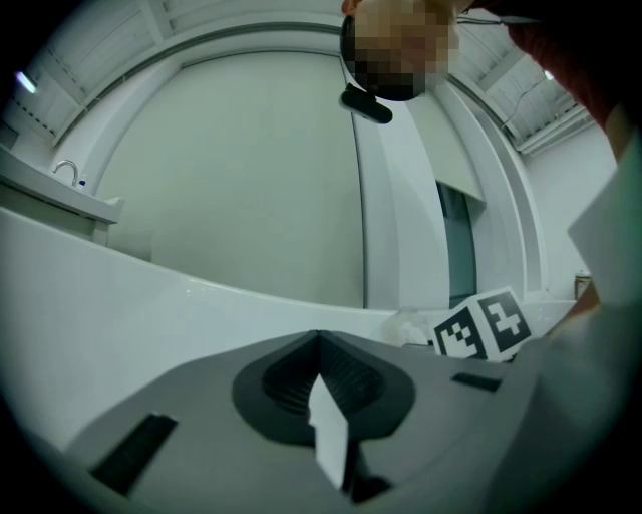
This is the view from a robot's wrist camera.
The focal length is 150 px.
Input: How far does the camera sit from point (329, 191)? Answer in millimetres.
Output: Approximately 519 millimetres.
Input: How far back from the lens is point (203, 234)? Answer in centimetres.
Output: About 39.9 centimetres.
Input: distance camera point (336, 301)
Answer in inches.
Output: Estimated at 18.6 inches.
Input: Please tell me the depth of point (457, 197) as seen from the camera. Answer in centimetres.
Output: I'd estimate 99.4 centimetres.
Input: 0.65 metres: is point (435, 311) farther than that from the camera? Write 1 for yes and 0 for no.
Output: 0
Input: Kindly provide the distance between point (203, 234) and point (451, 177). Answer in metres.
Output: 1.228 metres or so.
